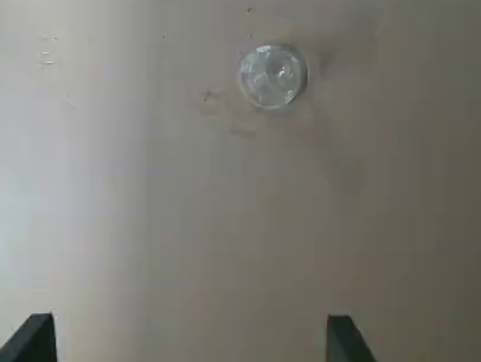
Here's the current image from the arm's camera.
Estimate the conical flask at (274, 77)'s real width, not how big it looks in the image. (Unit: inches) Around 3.8 in across.
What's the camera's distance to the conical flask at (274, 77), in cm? About 63.0 cm.
